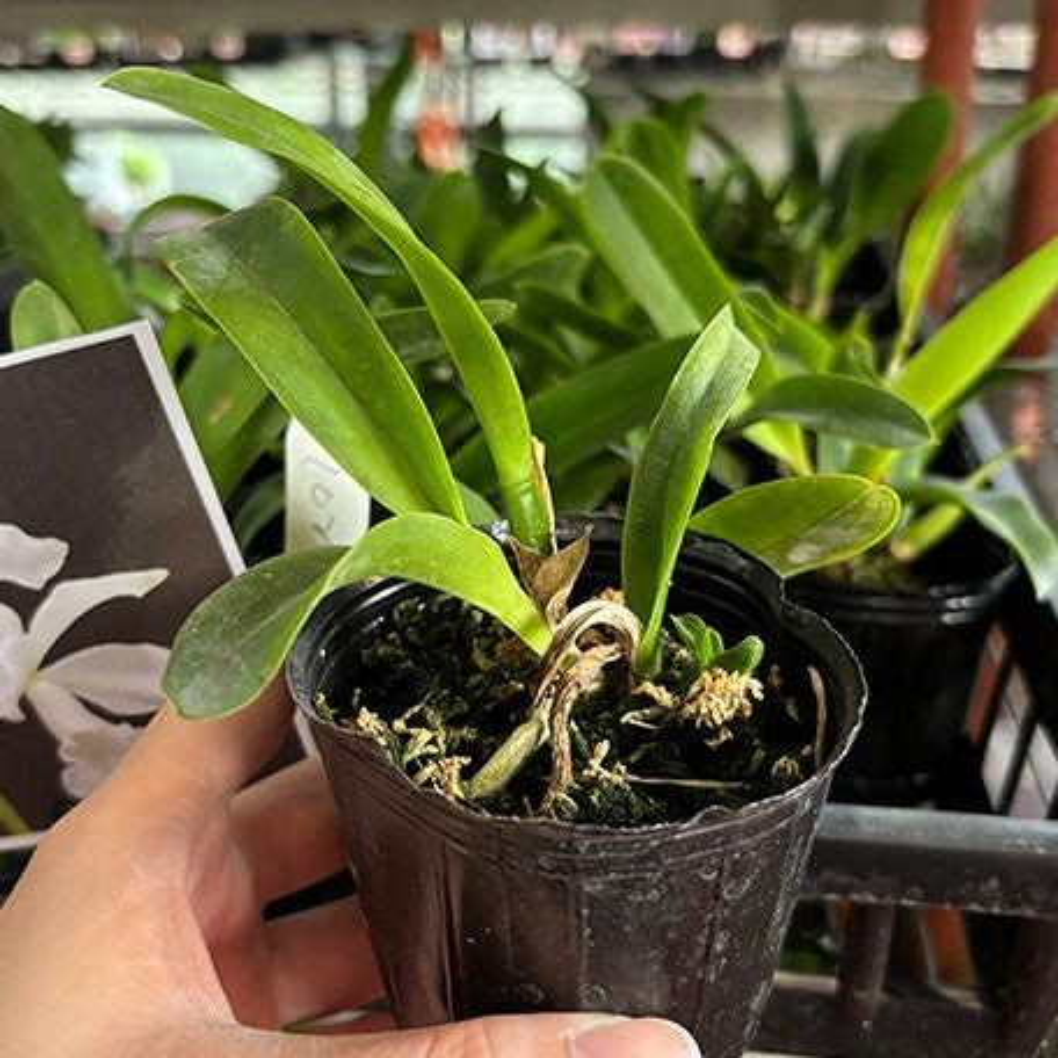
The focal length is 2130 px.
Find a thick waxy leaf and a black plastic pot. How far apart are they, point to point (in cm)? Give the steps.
Thick waxy leaf: at (409, 249), depth ≈ 30.9 cm
Black plastic pot: at (915, 667), depth ≈ 41.6 cm
Offset across the image ≈ 11.5 cm
Depth offset = 41.6 − 30.9 = 10.7 cm
Distance = √(offset across the image² + depth offset²) = √(11.5² + 10.7²) = 15.7 cm
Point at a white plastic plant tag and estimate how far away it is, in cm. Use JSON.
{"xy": [321, 497], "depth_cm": 36.6}
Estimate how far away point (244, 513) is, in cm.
41.5
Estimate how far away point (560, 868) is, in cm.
29.1
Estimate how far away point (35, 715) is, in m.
0.380
